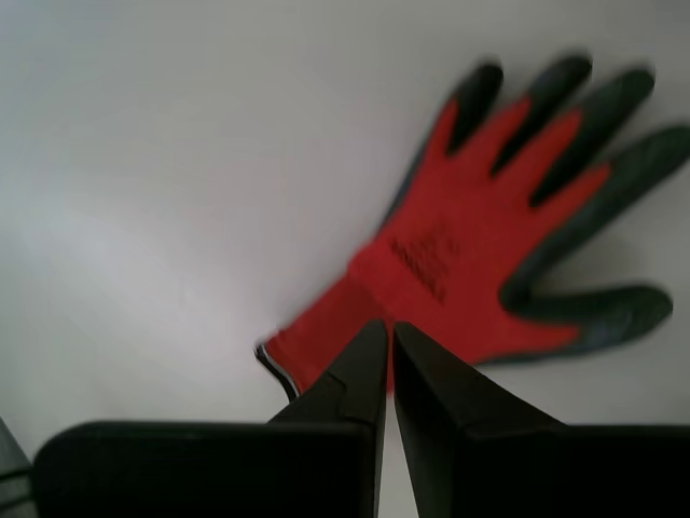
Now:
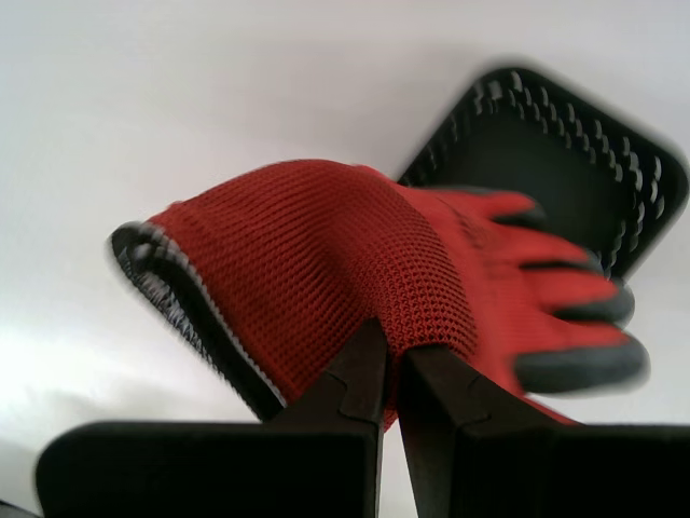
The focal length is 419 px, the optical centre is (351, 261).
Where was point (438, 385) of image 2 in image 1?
on the gripper
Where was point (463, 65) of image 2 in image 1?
out of view
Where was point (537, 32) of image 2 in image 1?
out of view
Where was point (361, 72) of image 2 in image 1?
out of view
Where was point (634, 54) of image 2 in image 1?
out of view
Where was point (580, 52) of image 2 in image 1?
out of view
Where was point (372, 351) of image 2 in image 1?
on the gripper
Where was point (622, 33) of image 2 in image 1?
out of view
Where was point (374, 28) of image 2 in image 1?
out of view
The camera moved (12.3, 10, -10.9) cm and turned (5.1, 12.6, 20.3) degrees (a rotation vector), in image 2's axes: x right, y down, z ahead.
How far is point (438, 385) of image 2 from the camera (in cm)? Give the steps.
Match in image 1: it moves with the camera, so can't triangulate
Depth ≈ 6.9 cm
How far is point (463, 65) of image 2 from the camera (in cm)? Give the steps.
Match in image 1: out of view, so can't triangulate
Depth ≈ 30.9 cm
